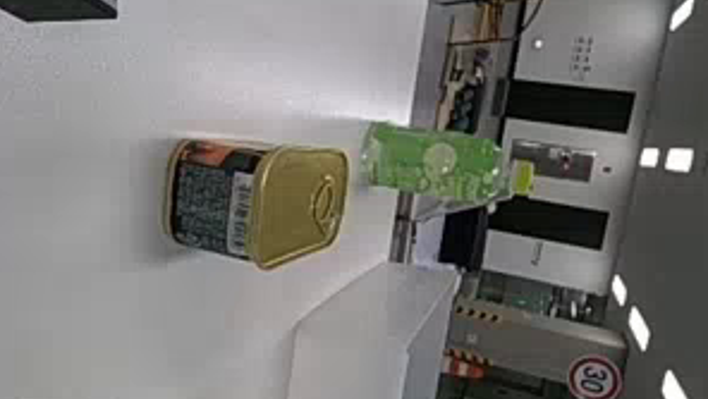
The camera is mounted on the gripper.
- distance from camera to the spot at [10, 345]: 0.174 meters
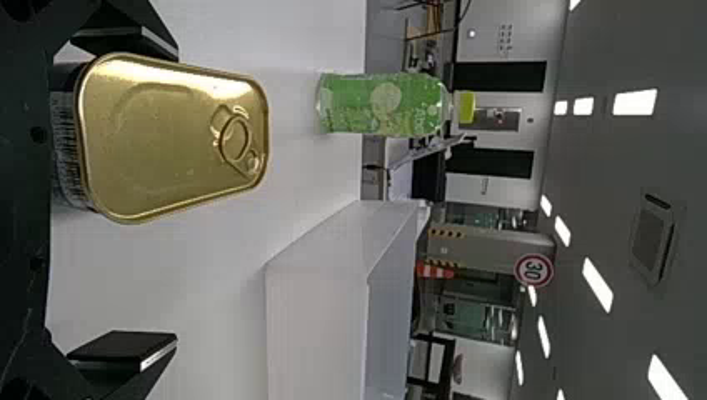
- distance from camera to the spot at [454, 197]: 9.049 meters
